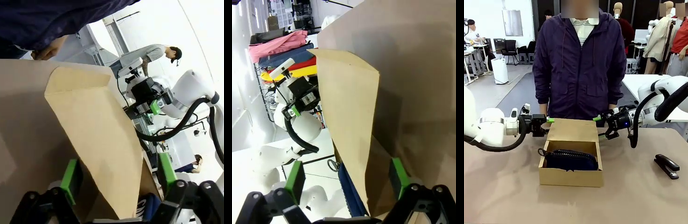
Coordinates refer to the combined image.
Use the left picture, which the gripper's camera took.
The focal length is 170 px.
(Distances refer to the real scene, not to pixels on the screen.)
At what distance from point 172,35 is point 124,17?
3.824 ft

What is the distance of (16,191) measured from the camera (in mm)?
140

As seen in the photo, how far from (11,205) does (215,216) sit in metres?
0.170

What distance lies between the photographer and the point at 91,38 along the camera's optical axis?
75.8cm

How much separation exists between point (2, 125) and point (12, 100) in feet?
0.132

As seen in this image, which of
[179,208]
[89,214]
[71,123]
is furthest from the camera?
[89,214]

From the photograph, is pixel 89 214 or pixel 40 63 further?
pixel 40 63

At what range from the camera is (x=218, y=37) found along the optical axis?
10.056ft

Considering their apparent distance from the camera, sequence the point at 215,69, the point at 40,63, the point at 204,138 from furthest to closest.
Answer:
the point at 215,69 → the point at 204,138 → the point at 40,63

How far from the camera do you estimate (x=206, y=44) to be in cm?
320.4

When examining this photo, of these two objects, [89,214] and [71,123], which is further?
[89,214]

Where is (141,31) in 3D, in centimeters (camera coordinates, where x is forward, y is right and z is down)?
(352.9, 66.4, -184.1)

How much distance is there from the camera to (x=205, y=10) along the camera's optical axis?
2.973 m

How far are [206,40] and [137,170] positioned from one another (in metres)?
3.985

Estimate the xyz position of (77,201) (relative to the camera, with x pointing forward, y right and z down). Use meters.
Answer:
(0.222, -0.051, 0.132)

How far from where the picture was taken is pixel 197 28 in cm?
316.6

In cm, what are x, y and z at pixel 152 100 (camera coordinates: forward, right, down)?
(40.4, 9.7, -2.9)

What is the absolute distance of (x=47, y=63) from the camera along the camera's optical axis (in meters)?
0.289

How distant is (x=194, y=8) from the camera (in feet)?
9.989

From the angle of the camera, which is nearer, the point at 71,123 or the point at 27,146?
the point at 71,123

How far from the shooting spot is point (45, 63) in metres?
0.283

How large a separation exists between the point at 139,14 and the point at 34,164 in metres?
4.053

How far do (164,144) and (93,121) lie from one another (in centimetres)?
262.8
